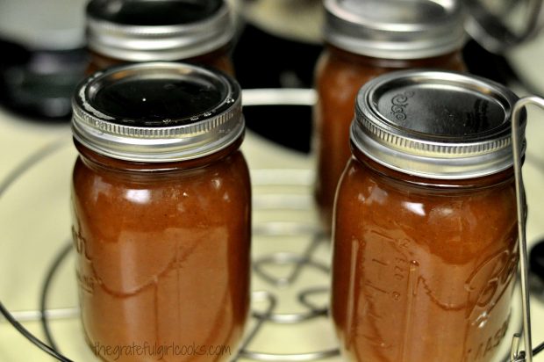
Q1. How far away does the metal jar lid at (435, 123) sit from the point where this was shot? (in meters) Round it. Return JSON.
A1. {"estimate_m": 0.50}

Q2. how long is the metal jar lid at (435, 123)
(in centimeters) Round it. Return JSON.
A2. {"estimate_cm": 7}

